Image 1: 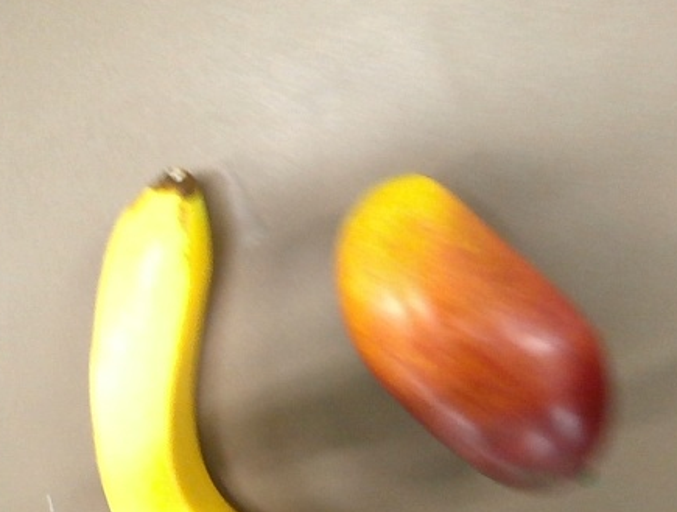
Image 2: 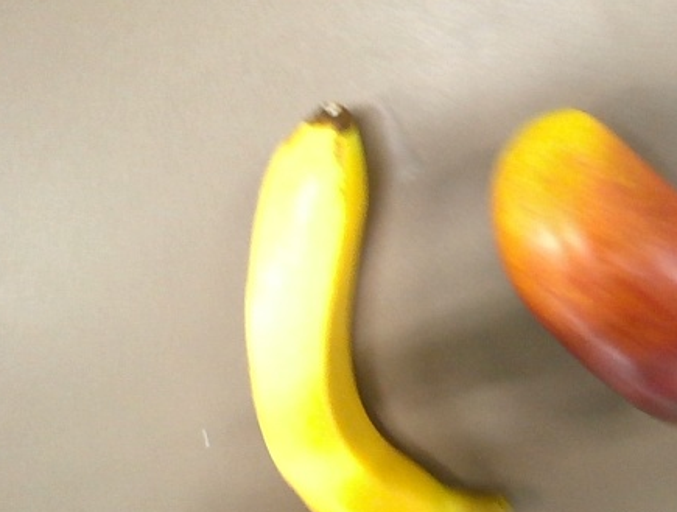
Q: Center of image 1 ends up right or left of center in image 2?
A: right
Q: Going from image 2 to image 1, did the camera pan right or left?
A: right
